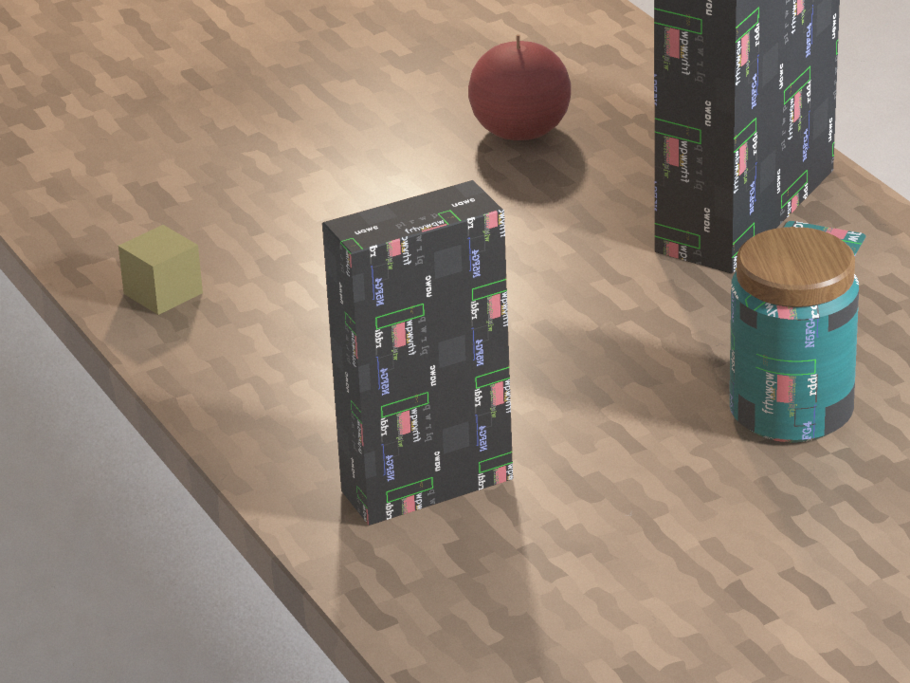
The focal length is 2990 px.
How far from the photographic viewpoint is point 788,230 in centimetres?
176.4

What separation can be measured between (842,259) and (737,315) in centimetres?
6.8

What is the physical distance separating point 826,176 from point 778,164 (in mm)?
88

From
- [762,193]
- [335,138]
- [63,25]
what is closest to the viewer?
[762,193]

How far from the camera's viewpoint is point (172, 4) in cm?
228.7

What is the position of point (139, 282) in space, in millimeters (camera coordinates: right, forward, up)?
(-202, 1919, 38)

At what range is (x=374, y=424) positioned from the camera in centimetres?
168.6

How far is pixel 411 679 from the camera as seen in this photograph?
1605 millimetres

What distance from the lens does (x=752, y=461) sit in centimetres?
176.0

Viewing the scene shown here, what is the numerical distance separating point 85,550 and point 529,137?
0.885 m

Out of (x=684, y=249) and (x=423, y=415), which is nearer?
(x=423, y=415)

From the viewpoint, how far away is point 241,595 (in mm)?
2723

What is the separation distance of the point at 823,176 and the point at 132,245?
1.544 ft

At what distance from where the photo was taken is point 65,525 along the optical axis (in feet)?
9.262

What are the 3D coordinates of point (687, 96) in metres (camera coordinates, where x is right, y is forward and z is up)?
(0.146, 1.881, 0.154)

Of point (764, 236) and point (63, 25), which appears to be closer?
point (764, 236)

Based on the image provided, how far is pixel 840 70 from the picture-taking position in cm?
351.6

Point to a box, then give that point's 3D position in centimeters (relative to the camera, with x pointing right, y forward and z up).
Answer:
(420, 350), at (-1.9, 167.4, -0.5)
